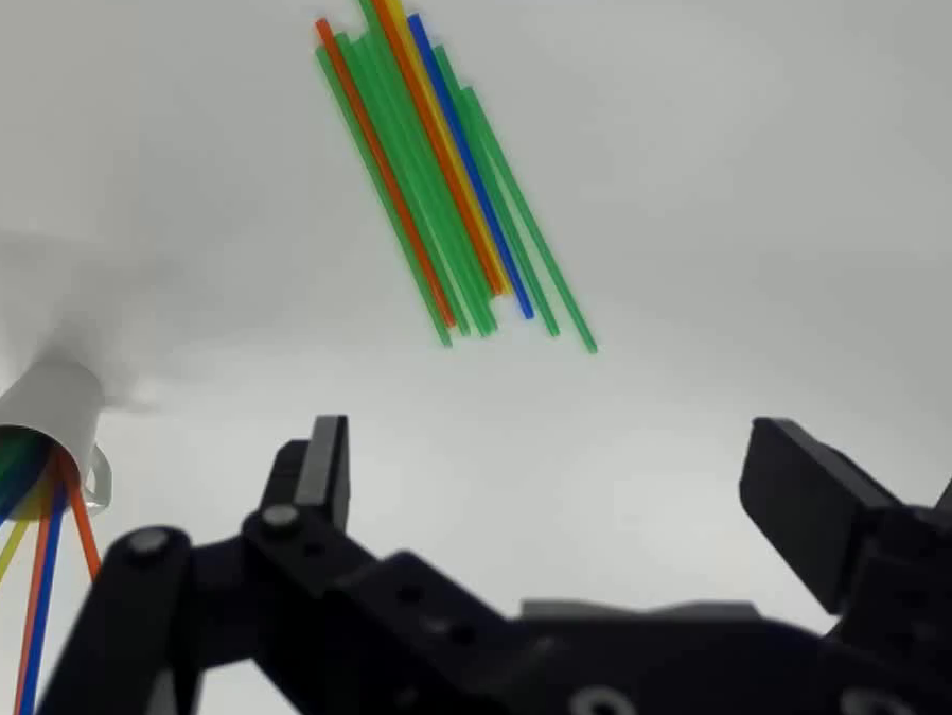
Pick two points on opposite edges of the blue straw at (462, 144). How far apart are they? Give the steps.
Actual span: about 24.7 cm
Edges: (411, 15), (531, 318)
Span in the image = sqrt((531 - 411)^2 + (318 - 15)^2) = 326 px
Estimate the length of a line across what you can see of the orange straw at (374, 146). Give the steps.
Actual span: about 24.7 cm
Edges: (319, 19), (452, 326)
Span in the image = sqrt((452 - 319)^2 + (326 - 19)^2) = 335 px
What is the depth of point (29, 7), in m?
0.46
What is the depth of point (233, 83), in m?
0.49
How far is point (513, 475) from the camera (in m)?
0.68
